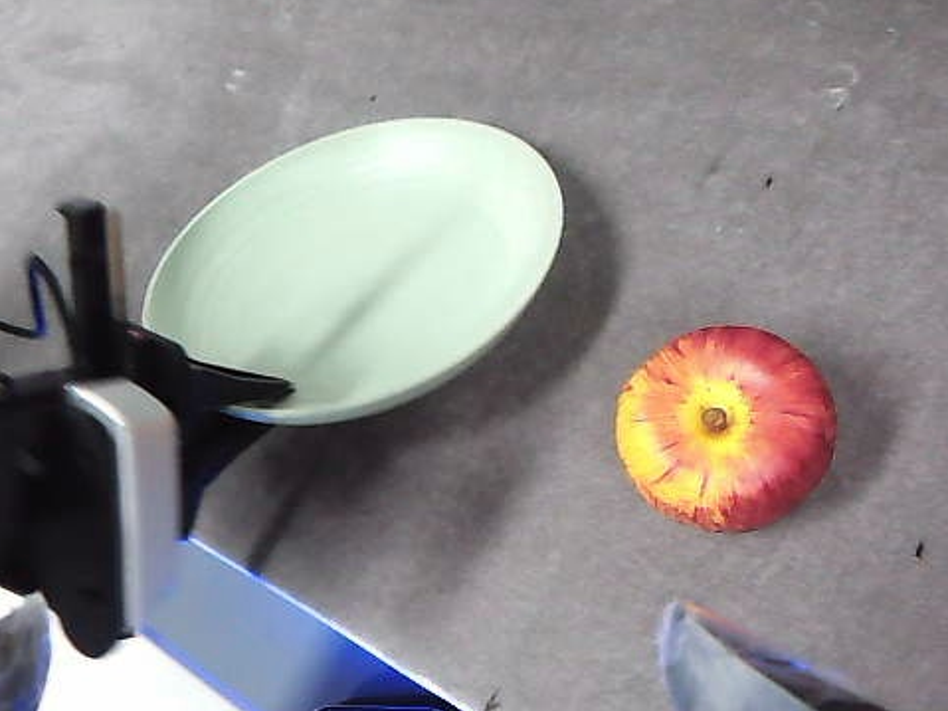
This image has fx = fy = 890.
Q: please estimate depth for the green plate seen at (371, 260)
A: Approximately 44.5 cm.
Q: What's the planar correction from the current tool axis to the green plate seen at (371, 260)?
A: Roughly 0.5 cm right and 0.3 cm up.
